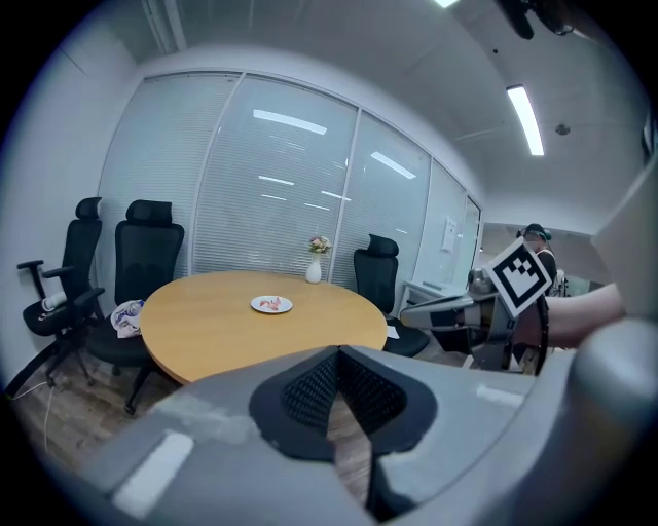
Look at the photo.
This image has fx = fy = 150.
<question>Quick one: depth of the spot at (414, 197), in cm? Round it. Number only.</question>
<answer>150</answer>
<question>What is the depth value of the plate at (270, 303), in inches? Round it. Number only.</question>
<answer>22</answer>
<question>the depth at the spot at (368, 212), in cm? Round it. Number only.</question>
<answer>132</answer>
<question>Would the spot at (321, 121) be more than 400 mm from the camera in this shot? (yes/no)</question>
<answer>yes</answer>
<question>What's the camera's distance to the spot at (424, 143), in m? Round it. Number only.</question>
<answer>1.45</answer>
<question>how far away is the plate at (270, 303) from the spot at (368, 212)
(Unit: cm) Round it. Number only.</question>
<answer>112</answer>
